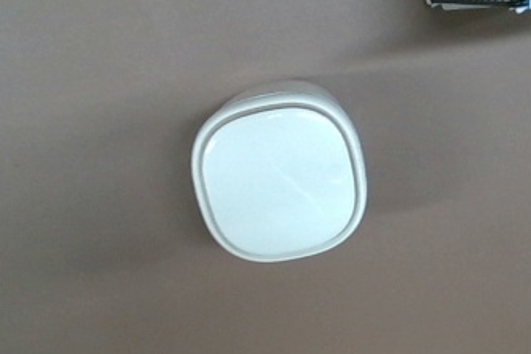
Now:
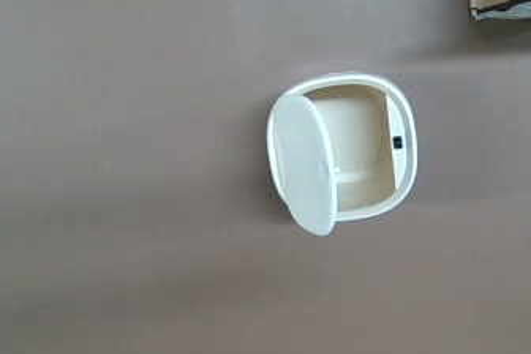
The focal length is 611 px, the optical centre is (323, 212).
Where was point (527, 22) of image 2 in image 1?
[488, 9]
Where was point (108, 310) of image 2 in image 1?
[57, 349]
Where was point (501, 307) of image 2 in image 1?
[481, 316]
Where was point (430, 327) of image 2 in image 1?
[405, 342]
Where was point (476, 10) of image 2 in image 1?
out of view
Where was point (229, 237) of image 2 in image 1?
[178, 265]
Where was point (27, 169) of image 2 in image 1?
out of view
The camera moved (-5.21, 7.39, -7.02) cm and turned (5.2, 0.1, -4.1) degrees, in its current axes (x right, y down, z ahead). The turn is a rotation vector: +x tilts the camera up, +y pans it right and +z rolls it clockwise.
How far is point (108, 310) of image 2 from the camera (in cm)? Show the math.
In image 1: (57, 349)
Lens distortion: small
With the camera's turn undone = (57, 349) rotated by (-5.2, -0.1, 4.1) degrees = (38, 389)
Parallax in y = 389 - 310 = 79 px
Pixels from centre = 389 - 212 = 177 px
Depth = (focal length × move down - pixels from centre × move ahead) / parallax = (611 × 7.39 - 177 × (-7.02)) / 79 = (4515.29 - (-1242.54)) / 79 = 5757.83 / 79 = 72.9 cm
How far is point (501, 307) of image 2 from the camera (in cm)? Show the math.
In image 1: (481, 316)
Lens distortion: small
With the camera's turn undone = (481, 316) rotated by (-5.2, -0.1, 4.1) degrees = (473, 385)
Parallax in y = 385 - 307 = 78 px
Pixels from centre = 385 - 212 = 173 px
Depth = (focal length × move down - pixels from centre × move ahead) / parallax = (611 × 7.39 - 173 × (-7.02)) / 78 = (4515.29 - (-1214.46)) / 78 = 5729.75 / 78 = 73.5 cm
